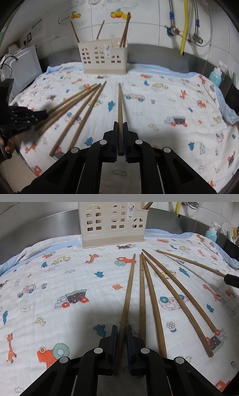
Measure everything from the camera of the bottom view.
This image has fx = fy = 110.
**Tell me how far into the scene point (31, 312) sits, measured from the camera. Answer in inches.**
5.4 inches

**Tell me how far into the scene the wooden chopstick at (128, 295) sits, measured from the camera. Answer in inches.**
6.5 inches

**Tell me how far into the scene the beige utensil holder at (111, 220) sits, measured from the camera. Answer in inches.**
9.3 inches

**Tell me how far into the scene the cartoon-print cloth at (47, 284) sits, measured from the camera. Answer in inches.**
7.0 inches

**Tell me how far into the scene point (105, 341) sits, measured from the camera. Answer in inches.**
3.7 inches

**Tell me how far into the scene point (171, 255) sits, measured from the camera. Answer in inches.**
10.2 inches

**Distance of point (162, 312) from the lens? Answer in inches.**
5.8 inches

